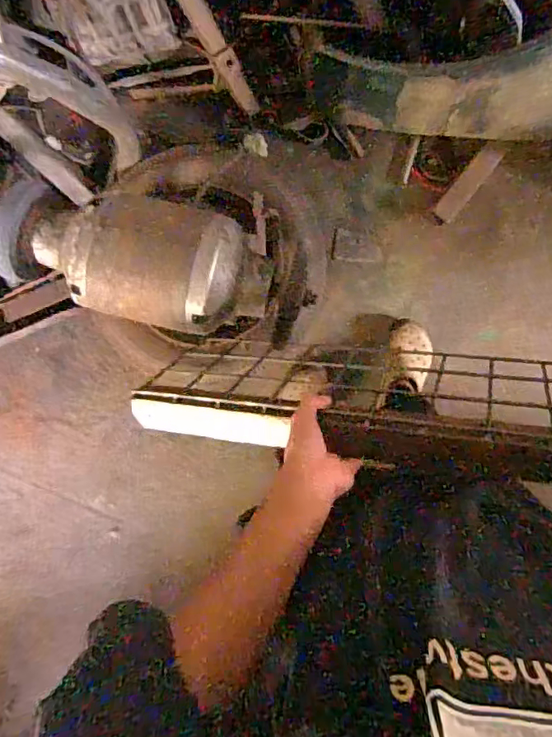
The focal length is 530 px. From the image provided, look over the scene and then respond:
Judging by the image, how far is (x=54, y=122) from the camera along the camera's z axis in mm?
1042

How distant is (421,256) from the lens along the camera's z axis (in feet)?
3.951

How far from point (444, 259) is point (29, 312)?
0.991m

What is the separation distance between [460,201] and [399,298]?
263 mm

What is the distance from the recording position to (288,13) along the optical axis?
3.324 ft

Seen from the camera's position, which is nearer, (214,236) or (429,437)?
(429,437)

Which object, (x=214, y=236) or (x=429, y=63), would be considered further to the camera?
(x=429, y=63)

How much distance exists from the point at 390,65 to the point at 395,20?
0.090 meters

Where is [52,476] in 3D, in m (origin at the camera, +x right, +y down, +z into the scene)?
(-0.542, 0.251, 1.360)

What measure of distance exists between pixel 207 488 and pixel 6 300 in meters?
0.649

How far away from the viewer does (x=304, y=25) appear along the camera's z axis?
103.1 cm

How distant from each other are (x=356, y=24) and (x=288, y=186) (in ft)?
1.246

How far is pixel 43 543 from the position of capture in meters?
1.397

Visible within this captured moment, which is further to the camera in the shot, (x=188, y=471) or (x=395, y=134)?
(x=188, y=471)

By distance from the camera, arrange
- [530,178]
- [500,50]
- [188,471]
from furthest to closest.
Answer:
[188,471], [530,178], [500,50]

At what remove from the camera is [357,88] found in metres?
1.086

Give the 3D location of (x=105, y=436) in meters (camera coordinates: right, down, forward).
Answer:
(-0.408, 0.154, 1.322)

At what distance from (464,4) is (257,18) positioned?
1.404 feet

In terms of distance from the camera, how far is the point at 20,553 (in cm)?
144.3

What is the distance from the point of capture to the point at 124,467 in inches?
52.63

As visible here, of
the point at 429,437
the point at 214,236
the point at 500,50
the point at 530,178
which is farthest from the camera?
the point at 530,178

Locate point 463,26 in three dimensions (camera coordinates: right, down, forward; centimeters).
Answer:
(39.2, -70.9, 99.3)

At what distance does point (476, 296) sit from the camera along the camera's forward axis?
1.214m
